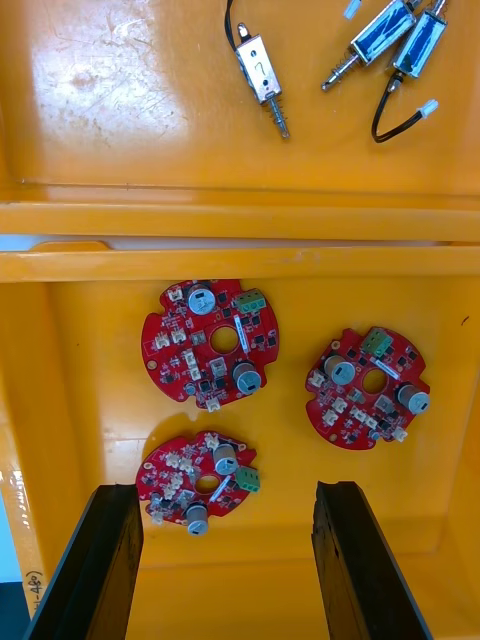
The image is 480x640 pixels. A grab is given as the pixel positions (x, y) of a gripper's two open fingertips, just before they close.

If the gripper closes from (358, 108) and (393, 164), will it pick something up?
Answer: Yes

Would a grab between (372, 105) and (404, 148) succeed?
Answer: Yes

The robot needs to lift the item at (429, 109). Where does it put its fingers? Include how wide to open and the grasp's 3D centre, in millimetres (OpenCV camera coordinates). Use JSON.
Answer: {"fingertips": [[374, 107], [401, 146]], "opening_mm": 27, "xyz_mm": [88, -102, 217]}

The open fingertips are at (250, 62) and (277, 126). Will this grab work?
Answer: No

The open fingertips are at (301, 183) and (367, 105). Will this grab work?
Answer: No

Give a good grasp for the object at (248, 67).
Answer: [[235, 109], [293, 80]]

